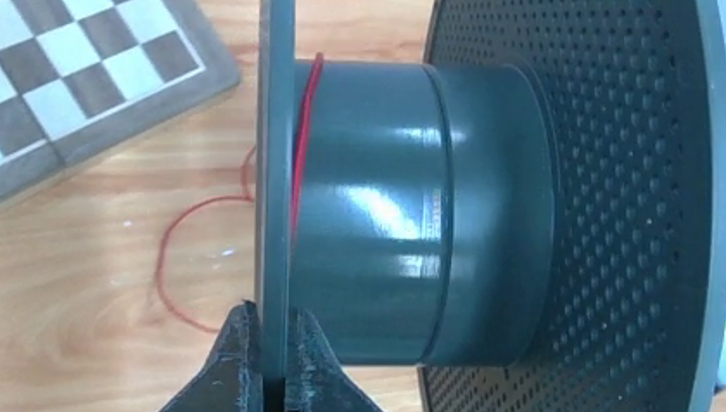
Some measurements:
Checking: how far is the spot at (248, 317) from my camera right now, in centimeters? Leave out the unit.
13.4
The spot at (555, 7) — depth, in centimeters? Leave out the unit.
16.2
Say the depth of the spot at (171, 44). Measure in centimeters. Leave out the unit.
49.7
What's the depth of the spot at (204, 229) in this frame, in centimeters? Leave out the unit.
49.5
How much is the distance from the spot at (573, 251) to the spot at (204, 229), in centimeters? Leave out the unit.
37.4
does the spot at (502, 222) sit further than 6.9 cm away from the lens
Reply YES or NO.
YES
